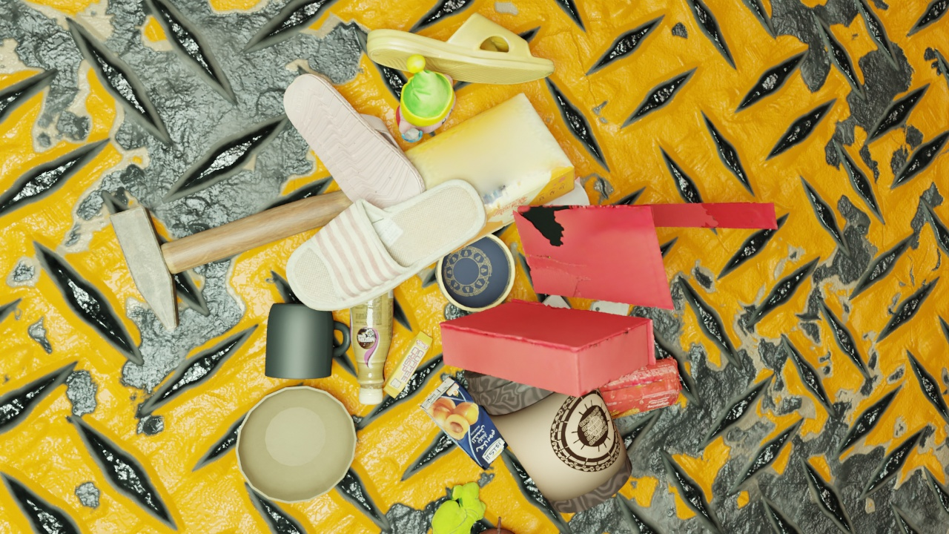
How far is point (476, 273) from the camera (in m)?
0.942
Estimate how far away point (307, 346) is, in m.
0.861
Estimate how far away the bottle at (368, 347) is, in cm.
93.2
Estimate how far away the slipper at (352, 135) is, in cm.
91.3
